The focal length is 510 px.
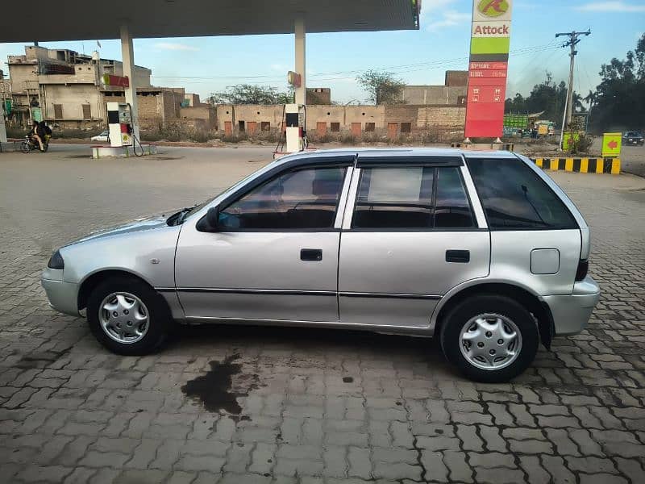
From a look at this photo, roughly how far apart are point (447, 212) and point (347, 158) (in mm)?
849

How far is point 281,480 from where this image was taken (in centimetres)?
265

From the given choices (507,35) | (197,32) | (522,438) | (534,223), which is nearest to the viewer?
(522,438)

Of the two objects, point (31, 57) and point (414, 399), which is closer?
point (414, 399)

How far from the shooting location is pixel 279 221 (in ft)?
12.5

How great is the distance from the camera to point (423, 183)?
3.72m

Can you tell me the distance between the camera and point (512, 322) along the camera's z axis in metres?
3.51

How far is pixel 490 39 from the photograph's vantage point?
21.7 meters

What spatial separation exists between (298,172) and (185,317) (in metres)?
1.44

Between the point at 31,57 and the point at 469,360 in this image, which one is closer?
the point at 469,360

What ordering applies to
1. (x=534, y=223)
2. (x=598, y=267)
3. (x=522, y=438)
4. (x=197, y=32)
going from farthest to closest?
(x=197, y=32)
(x=598, y=267)
(x=534, y=223)
(x=522, y=438)

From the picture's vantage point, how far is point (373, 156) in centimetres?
384

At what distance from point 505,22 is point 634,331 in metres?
20.1

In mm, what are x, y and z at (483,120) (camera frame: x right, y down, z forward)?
(7073, -5336, 22359)

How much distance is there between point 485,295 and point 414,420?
993 mm

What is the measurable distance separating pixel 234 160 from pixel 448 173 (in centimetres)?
2166

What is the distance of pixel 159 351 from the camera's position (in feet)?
13.6

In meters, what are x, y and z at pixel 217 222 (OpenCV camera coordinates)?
(-0.78, -0.15, 3.78)

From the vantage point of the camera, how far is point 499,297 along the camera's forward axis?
138 inches

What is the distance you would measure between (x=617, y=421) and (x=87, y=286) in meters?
3.91

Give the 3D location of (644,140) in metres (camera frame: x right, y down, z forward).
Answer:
(36.96, -11.61, 58.34)

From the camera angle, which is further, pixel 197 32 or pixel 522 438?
pixel 197 32

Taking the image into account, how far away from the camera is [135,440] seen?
298cm
